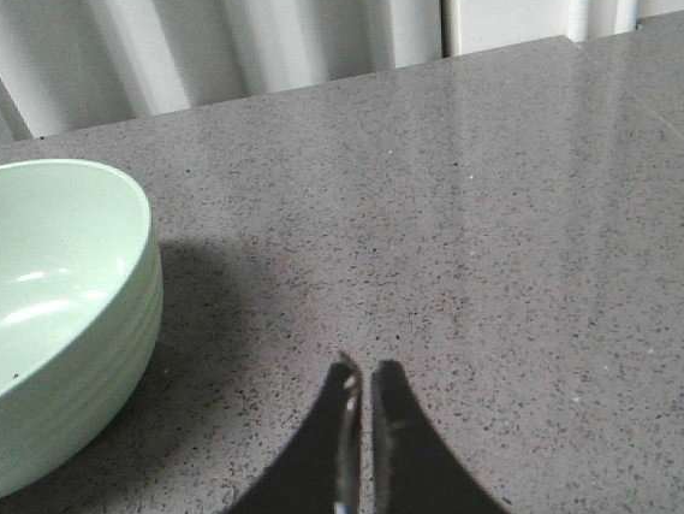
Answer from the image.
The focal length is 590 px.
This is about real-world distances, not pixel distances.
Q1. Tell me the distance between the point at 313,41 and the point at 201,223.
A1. Straight-line distance, the point at 313,41 to the point at 201,223: 246 mm.

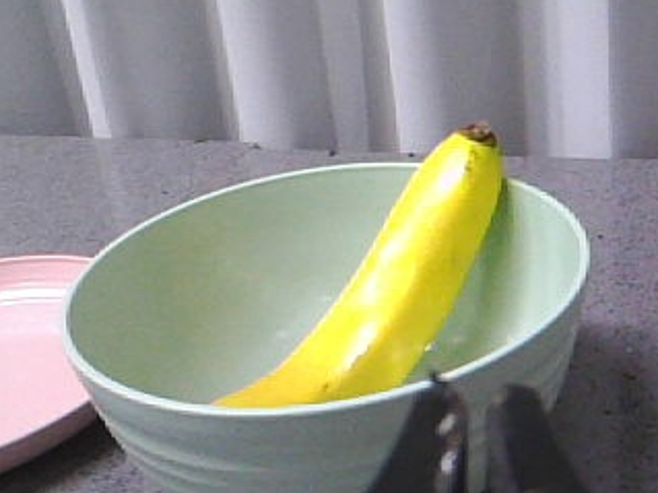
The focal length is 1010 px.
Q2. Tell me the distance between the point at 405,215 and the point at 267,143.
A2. Straight-line distance, the point at 405,215 to the point at 267,143: 419 mm.

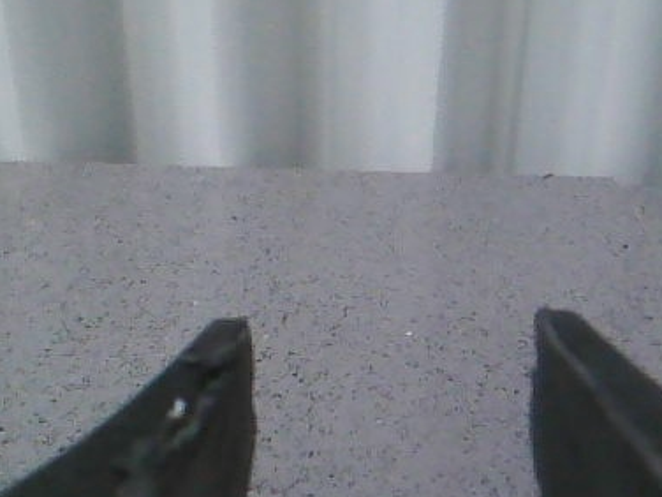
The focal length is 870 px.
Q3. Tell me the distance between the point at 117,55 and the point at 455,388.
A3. Straight-line distance, the point at 117,55 to the point at 455,388: 367 mm.

